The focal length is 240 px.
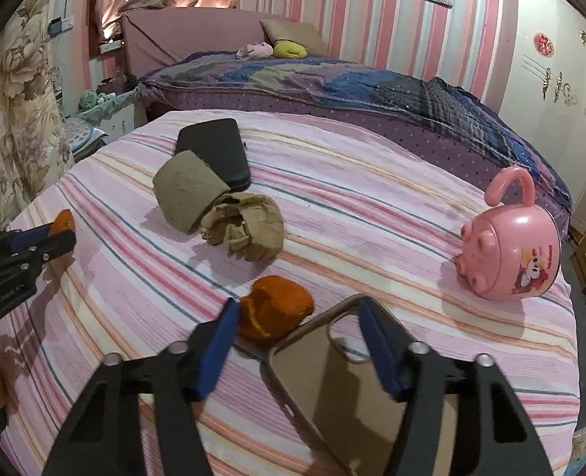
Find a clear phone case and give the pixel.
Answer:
(336, 395)

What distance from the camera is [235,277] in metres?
0.154

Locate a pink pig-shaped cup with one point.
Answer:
(512, 258)

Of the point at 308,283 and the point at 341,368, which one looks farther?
the point at 308,283

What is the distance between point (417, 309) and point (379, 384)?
0.059 metres

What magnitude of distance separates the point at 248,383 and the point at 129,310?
0.091 meters

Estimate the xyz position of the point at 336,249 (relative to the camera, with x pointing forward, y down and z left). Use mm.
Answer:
(173, 9, -31)

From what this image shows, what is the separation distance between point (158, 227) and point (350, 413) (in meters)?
0.192

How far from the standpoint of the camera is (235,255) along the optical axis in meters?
0.167

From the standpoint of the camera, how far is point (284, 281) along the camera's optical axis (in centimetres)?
12.7

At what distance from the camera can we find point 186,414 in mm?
45

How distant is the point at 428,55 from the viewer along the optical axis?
5.259 ft

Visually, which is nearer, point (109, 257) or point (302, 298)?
point (302, 298)

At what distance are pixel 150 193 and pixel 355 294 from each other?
0.211 meters

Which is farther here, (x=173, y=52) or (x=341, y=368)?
(x=173, y=52)

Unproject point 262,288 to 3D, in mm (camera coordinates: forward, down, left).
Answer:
(120, 26, 15)

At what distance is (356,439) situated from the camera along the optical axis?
3.33 inches

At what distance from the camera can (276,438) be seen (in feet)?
0.283

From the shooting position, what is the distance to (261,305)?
117 mm
